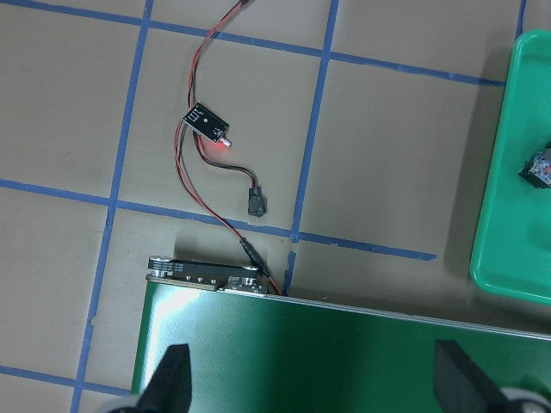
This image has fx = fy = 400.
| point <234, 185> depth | 52.1 cm |
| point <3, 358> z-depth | 51.6 cm |
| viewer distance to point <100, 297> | 51.8 cm |
